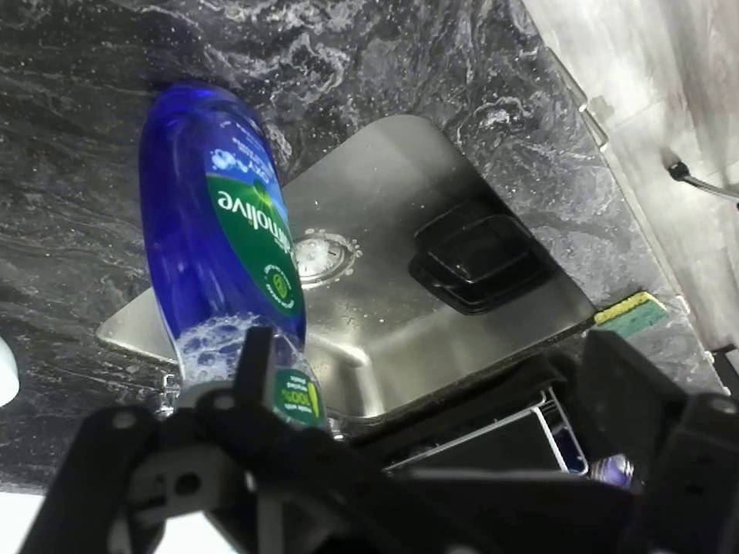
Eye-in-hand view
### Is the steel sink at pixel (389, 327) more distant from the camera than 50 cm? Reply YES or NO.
YES

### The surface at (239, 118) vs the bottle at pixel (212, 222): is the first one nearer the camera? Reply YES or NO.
NO

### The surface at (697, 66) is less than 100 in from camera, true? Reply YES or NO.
YES

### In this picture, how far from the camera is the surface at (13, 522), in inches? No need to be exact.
21 in

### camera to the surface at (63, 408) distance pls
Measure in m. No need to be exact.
0.61 m

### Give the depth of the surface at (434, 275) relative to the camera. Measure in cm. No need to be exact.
79 cm

